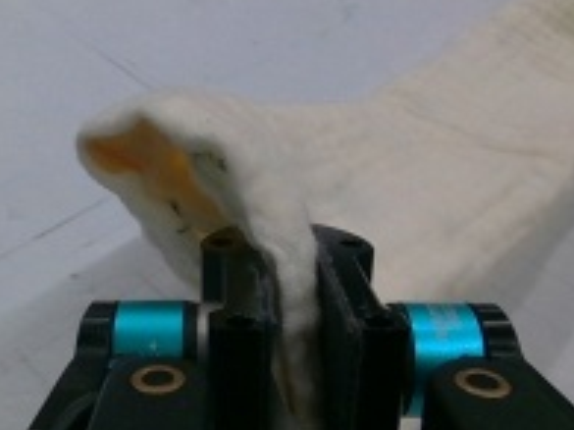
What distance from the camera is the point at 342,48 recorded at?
293 millimetres

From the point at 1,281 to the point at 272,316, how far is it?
0.355 feet

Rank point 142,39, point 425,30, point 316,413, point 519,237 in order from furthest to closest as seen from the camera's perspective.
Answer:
1. point 425,30
2. point 142,39
3. point 519,237
4. point 316,413

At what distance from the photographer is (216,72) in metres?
0.260

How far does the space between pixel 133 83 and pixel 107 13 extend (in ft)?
0.186

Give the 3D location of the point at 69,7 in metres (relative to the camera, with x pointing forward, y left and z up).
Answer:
(0.278, 0.096, 0.092)

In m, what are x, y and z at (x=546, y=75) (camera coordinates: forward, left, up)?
(0.270, -0.102, 0.055)

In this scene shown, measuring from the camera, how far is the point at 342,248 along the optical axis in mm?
99

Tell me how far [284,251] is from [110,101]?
15.8cm

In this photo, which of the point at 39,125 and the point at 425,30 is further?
the point at 425,30

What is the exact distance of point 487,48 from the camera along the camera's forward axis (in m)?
0.274

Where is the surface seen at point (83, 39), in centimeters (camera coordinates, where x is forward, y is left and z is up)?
(26.1, 8.5, 7.3)

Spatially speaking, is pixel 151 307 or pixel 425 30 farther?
pixel 425 30

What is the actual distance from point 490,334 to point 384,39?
0.242 metres

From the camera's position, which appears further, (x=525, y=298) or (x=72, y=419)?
(x=525, y=298)

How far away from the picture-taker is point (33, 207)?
188mm

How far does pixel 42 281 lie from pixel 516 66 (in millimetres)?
203

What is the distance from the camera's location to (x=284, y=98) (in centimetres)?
25.5

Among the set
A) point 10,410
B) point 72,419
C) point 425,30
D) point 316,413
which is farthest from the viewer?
point 425,30

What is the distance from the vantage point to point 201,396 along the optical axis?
0.221ft

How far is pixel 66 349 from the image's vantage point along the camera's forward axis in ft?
0.510

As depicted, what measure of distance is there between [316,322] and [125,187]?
5.8 centimetres

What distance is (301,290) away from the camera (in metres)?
0.095
